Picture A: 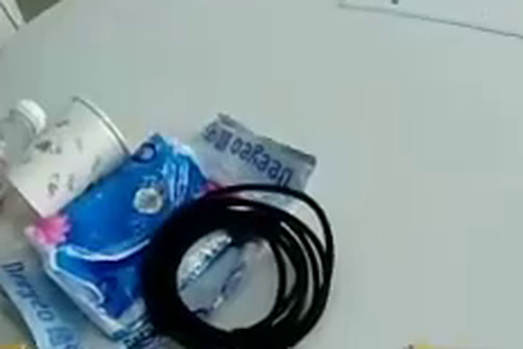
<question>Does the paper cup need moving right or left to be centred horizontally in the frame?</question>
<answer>Right.</answer>
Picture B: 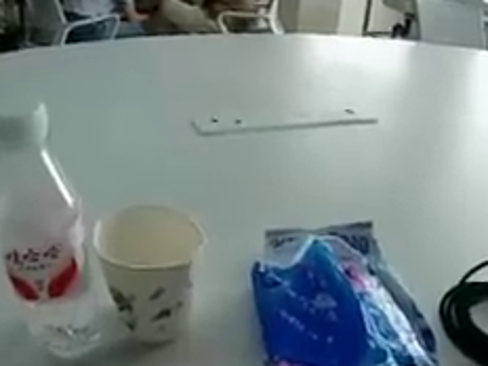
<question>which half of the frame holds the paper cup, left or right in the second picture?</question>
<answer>Left.</answer>
